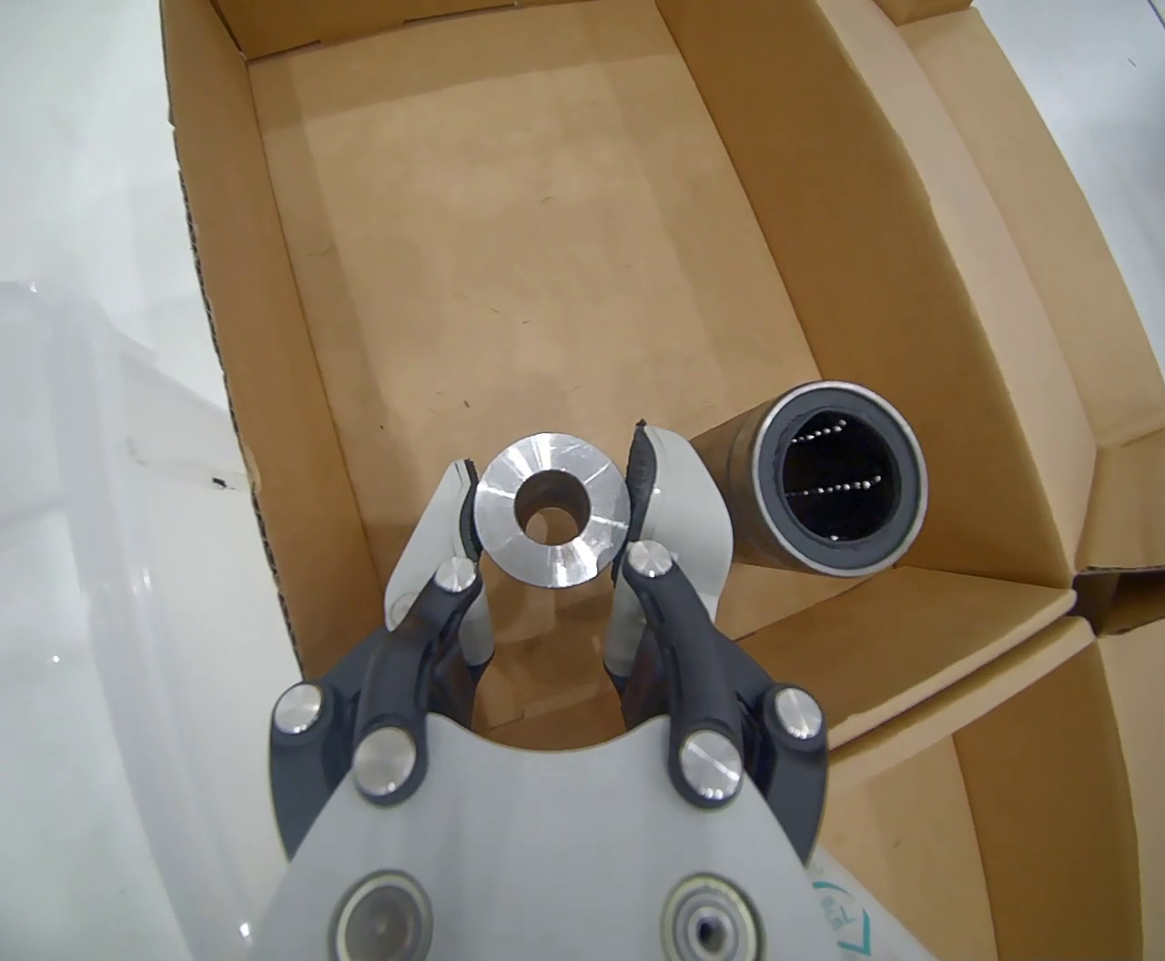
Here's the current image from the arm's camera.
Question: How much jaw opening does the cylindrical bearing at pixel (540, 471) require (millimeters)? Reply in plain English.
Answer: The true width of the cylindrical bearing at pixel (540, 471) is 38mm.

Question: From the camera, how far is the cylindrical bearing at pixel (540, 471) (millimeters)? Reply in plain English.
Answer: The cylindrical bearing at pixel (540, 471) appears at a camera distance of 109mm.

